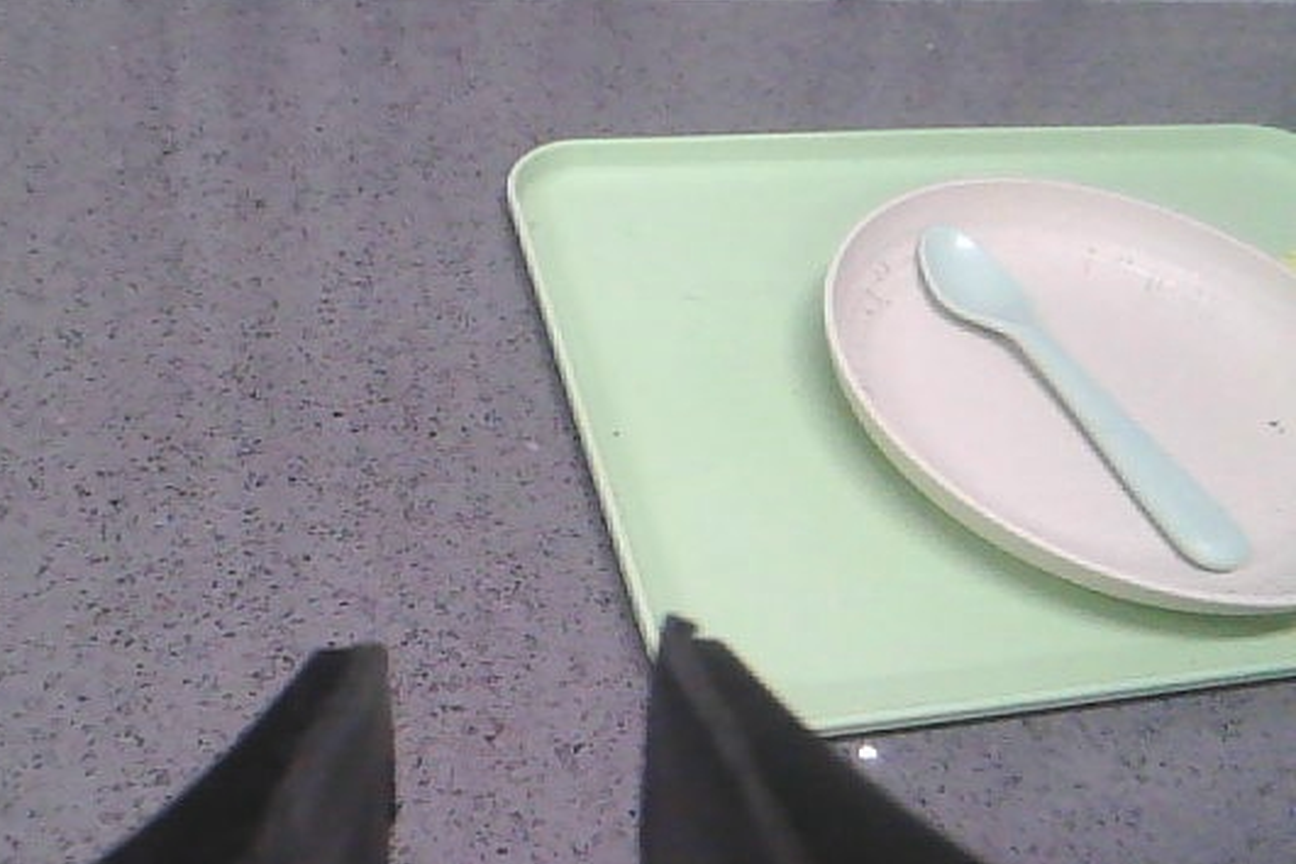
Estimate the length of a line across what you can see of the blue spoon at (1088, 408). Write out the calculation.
Real span ≈ 15.6 cm
Edges: (923, 236), (1239, 565)
Span in the image = √((1239 − 923)² + (565 − 236)²) = 456 px
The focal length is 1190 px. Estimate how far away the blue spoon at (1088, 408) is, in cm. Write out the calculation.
Distance = focal length × real span / span in the image = 1190 × 15.6 / 456 = 40.7 cm
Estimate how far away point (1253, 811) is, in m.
0.32
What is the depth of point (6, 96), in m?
0.48
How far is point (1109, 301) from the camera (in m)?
0.45
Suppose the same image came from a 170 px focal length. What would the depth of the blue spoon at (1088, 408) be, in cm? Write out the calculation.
Distance = focal length × real span / span in the image = 170 × 15.6 / 456 = 5.8 cm
